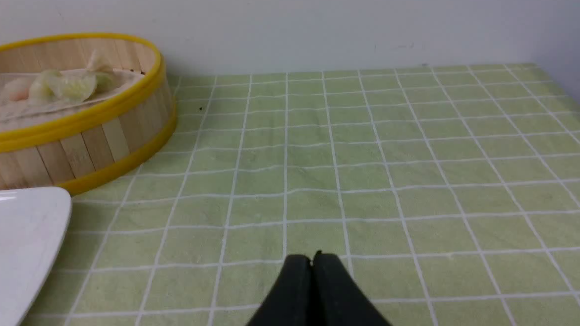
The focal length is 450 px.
Question: Order pixel <185, 224> and pixel <267, 138> by distance to the camera: which is closest?
Answer: pixel <185, 224>

Question: Work out how far pixel <4, 243> is from the camera's viewpoint. [inches] Leave out the unit.
Answer: 13.9

Question: Which is the more distant of pixel <442, 94> and pixel <303, 156>?
Answer: pixel <442, 94>

Question: what depth is pixel <475, 124> at
[inches] Leave out the unit.
Answer: 18.5

Question: How far does pixel <477, 74> lie from the point of view of this shot? [inches] Leave out the unit.
Answer: 22.6

